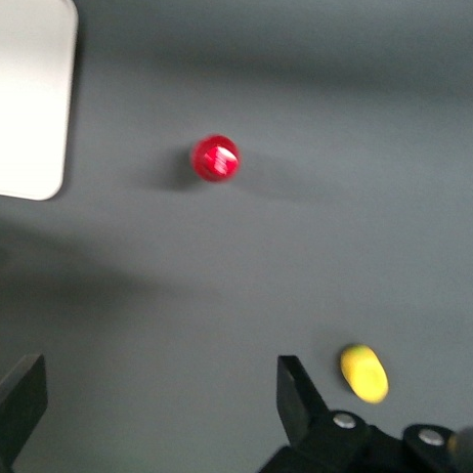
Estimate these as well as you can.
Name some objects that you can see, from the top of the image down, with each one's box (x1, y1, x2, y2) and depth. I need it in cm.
1. red ball: [190, 135, 241, 182]; 35.5 cm
2. yellow oval object: [340, 345, 389, 403]; 55.6 cm

